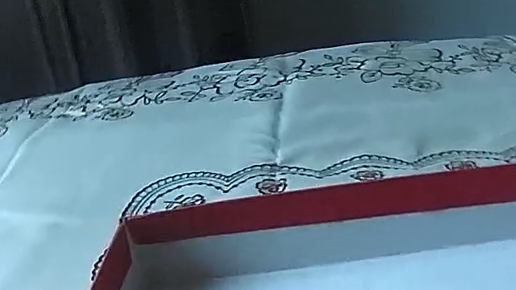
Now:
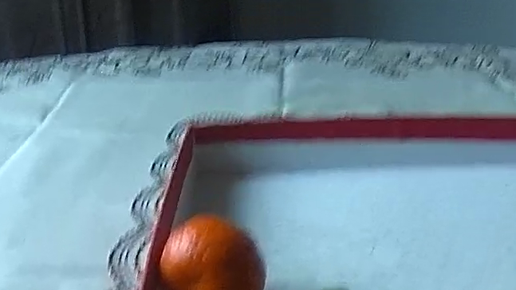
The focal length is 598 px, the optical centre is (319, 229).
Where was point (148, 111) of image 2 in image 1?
[108, 175]
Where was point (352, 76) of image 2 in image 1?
[370, 96]
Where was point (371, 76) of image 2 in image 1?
[393, 94]
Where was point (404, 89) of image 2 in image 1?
[438, 108]
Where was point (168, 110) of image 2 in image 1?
[132, 172]
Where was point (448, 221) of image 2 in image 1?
out of view
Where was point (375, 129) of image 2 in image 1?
[394, 198]
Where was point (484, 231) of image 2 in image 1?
out of view
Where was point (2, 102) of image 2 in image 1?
out of view
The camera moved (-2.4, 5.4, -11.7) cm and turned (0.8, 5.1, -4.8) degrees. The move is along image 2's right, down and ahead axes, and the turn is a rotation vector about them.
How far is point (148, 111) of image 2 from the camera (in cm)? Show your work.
Same point in image 1: (108, 175)
Lens distortion: too large to triangulate
Estimated depth ≈ 46.3 cm
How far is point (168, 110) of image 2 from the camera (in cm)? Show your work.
Same point in image 1: (132, 172)
Lens distortion: too large to triangulate
Estimated depth ≈ 46.5 cm
